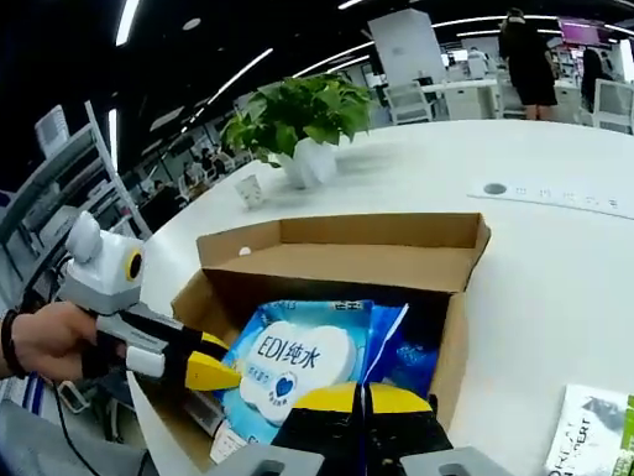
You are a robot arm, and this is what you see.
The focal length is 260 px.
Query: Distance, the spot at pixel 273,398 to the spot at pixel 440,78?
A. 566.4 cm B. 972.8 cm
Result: A.
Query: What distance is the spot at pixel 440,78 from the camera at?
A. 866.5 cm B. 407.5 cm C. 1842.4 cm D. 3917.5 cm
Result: B.
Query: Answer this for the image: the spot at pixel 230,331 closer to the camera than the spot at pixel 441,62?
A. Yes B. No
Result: A.
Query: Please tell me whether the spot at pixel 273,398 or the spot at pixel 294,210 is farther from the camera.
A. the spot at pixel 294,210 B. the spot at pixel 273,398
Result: A.
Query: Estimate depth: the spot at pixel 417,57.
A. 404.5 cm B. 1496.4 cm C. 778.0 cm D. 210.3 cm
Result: A.
